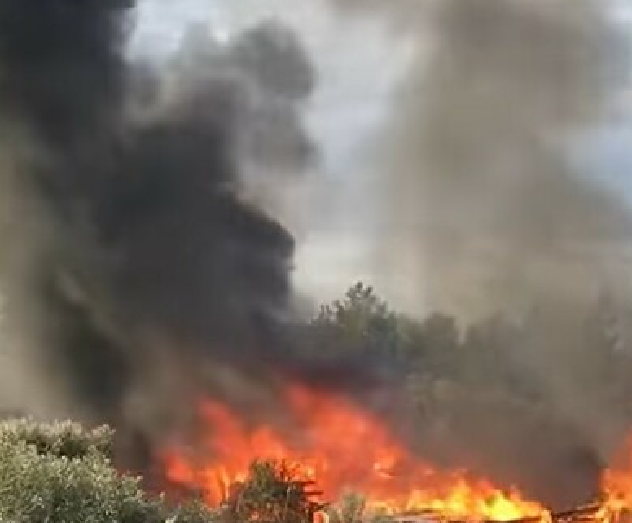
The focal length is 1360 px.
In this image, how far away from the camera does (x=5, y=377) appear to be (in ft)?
150

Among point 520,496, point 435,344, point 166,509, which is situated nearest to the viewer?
point 166,509

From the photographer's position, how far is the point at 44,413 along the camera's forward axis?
43293 millimetres

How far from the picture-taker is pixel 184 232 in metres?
47.6

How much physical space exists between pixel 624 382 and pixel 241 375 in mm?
14789

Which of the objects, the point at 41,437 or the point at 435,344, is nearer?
the point at 41,437

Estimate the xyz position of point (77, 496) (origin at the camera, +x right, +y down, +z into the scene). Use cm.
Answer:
(-393, 387, 2250)

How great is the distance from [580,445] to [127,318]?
16.0m

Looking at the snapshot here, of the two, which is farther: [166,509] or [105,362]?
[105,362]

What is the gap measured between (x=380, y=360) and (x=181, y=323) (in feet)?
34.5

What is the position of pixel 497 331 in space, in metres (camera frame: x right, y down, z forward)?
(7.40, 2.85, 55.27)

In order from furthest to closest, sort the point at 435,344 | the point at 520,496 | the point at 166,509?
the point at 435,344 > the point at 520,496 > the point at 166,509

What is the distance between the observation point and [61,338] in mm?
45247

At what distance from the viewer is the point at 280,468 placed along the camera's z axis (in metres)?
41.6

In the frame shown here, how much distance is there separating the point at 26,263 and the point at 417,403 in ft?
47.8

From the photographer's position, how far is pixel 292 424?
45.4 meters

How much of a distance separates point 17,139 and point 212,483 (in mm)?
13450

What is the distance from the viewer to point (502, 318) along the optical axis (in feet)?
181

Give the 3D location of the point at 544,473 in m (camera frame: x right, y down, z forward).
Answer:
(7.50, 6.94, 44.57)

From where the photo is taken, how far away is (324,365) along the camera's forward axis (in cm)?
4943

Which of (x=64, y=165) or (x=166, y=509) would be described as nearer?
(x=166, y=509)

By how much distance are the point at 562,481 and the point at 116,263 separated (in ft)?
54.6

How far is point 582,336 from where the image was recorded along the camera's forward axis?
174 ft
